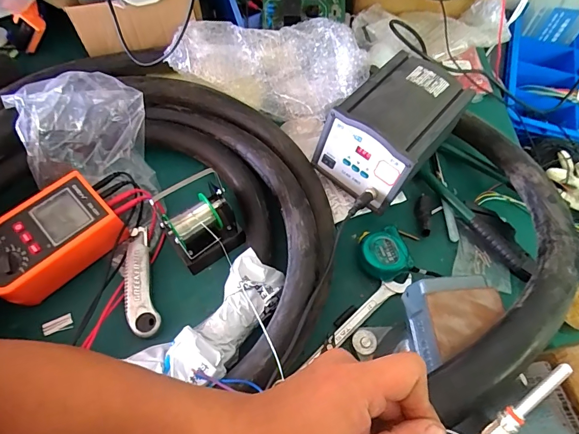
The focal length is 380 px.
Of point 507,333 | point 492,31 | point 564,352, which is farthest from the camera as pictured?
point 492,31

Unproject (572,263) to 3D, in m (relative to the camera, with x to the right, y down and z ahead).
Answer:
(0.286, 0.047, 0.379)

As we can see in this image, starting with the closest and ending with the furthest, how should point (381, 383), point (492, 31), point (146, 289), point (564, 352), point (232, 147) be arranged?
point (381, 383), point (564, 352), point (146, 289), point (232, 147), point (492, 31)

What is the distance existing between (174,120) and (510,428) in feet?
1.846

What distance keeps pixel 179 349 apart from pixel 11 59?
636 millimetres

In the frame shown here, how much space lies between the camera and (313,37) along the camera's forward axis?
593mm

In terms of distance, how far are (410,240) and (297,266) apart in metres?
0.196

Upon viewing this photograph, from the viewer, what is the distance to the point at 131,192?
1.742 ft

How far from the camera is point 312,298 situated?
1.352 feet

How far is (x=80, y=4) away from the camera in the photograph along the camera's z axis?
615 mm

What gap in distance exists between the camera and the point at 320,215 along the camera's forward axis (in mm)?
508

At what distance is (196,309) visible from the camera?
0.490m

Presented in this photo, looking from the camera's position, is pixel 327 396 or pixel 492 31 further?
pixel 492 31

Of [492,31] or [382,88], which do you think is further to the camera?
[492,31]

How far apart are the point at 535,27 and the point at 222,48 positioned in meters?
0.790

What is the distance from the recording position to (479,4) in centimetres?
70.4

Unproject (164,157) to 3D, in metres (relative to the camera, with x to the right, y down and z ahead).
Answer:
(-0.195, -0.093, 0.585)

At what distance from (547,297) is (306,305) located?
228mm

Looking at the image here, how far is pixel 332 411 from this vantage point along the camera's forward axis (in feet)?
0.636

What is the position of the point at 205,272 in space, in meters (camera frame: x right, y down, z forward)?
(-0.115, 0.075, 0.510)

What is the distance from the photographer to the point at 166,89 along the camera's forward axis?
1.920ft

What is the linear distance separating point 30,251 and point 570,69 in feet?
3.914

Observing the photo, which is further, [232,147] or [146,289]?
[232,147]
